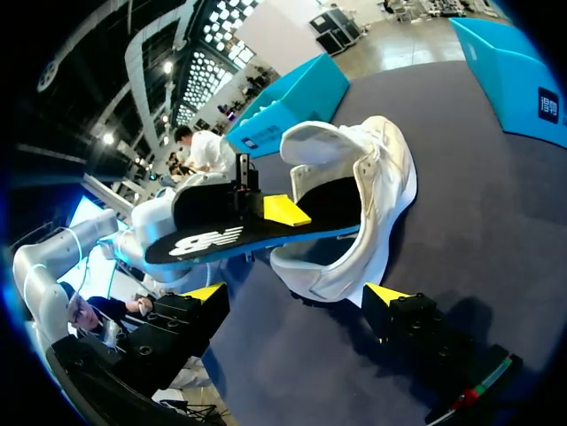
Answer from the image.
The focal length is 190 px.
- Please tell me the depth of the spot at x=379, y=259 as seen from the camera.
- 7.3 inches
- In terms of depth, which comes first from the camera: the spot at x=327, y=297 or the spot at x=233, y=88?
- The spot at x=327, y=297
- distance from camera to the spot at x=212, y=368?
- 11.8 inches
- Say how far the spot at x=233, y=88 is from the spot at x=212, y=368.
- 304.1 inches
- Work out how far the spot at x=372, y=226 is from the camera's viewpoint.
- 6.2 inches
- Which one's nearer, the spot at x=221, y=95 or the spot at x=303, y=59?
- The spot at x=303, y=59
